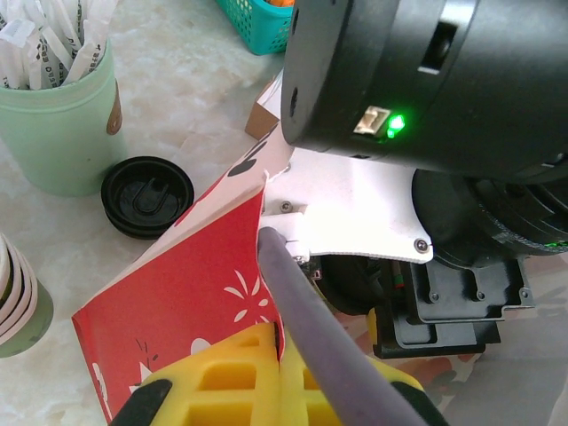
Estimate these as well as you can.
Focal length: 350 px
Estimate the distance between the camera and the loose black lid located at (146, 197). Report lengths in m. Roughly is fine. Just the number.
0.37
Estimate the distance between the camera and the point at (30, 114). Report lengths in m. Roughly is fine. Just the number.
0.25
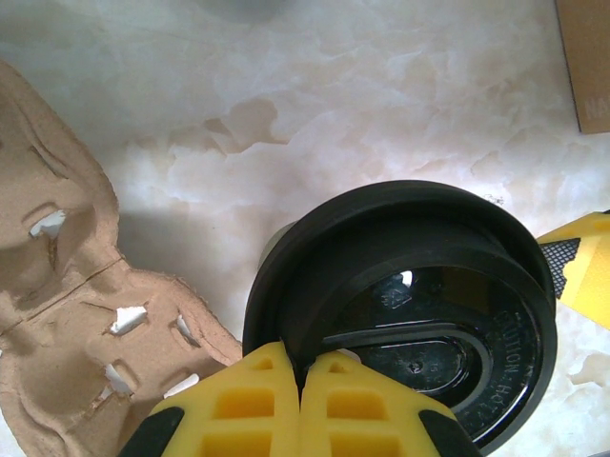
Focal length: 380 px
Estimate the distance between the camera and the black lid located at (410, 314). Report lengths in m. Roughly is fine. Just the number.
0.09
Estimate the distance between the camera and the point at (253, 41). Report lengths in m. Roughly is fine. Just the number.
0.20
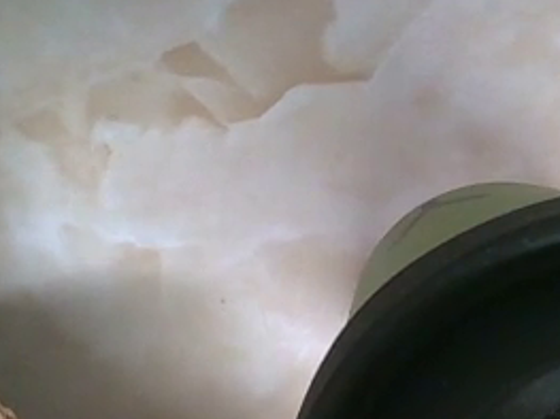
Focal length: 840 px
Estimate the distance between the camera and the point at (488, 79). Report lengths in m. Roughly is fine. Just the number.
0.19
Estimate the distance between the camera and the point at (133, 358). Report lengths in m. Roughly is fine. Just the number.
0.21
